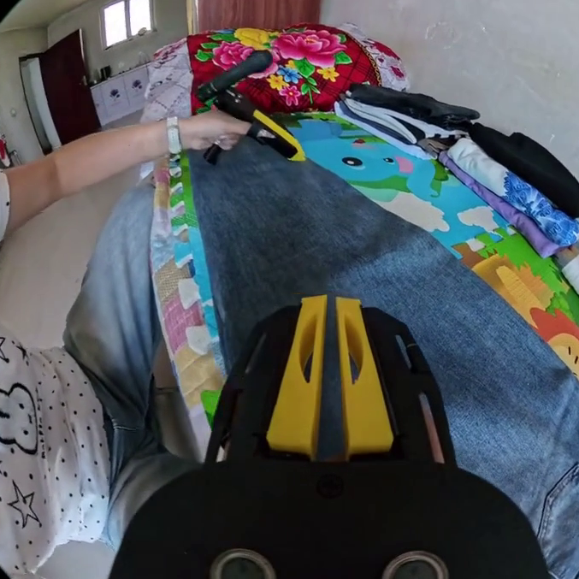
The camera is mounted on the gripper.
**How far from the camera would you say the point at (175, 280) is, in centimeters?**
38.6

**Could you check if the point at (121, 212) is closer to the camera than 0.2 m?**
No

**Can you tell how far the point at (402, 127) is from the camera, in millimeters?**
573

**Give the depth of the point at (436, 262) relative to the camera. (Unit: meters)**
0.310

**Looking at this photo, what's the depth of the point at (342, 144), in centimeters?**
63.2

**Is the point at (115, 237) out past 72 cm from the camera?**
No

